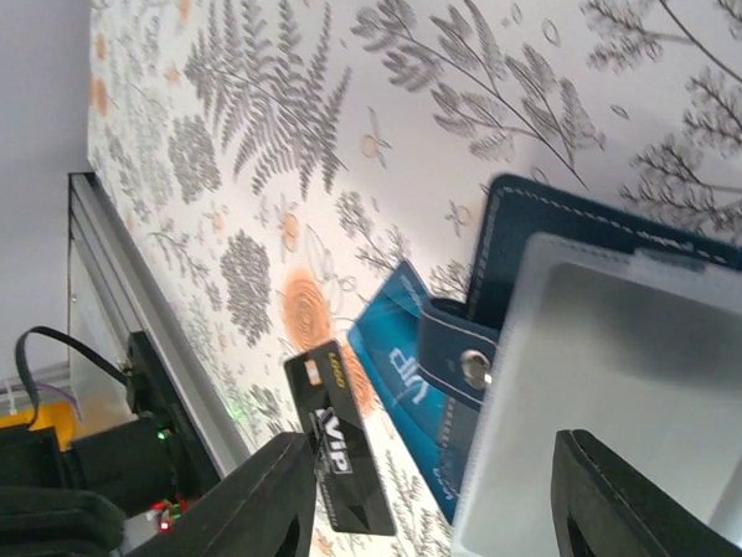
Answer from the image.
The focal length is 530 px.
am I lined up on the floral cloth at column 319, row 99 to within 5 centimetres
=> no
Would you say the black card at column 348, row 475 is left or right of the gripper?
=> The black card at column 348, row 475? left.
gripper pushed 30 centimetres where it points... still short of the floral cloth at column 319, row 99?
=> no
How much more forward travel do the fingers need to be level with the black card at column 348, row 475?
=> Around 4.1 inches to go.
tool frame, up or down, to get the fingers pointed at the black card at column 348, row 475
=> In the gripper's frame, pointing straight at the black card at column 348, row 475 requires the gripper to move down.
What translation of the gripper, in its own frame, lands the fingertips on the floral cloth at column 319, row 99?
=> Go 2.0 inches to the left, 1.6 inches up and 5.9 inches forward.
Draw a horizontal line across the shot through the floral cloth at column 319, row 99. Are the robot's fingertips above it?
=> No.
